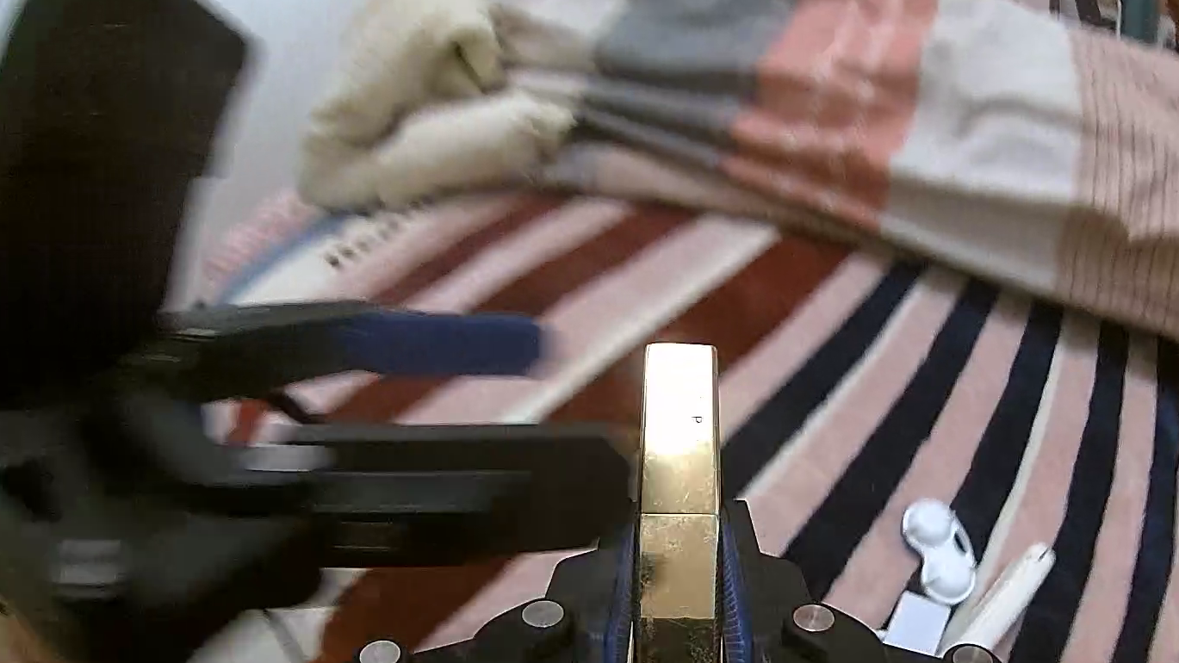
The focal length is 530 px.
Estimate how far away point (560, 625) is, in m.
0.073
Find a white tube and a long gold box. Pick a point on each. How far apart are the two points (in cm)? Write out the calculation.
White tube: pixel (1009, 589), depth ≈ 20.2 cm
Long gold box: pixel (678, 526), depth ≈ 10.3 cm
Difference in the image plane ≈ 17.7 cm
Depth difference = 20.2 - 10.3 = 9.9 cm
Straight-line distance = sqrt(difference in the image plane^2 + depth difference^2) = sqrt(17.7^2 + 9.9^2) = 20.3 cm
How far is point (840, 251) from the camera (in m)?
0.459
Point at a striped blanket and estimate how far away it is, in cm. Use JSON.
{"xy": [841, 344], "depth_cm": 37.4}
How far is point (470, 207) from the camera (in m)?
0.580
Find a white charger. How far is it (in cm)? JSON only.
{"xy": [914, 624], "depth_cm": 21.9}
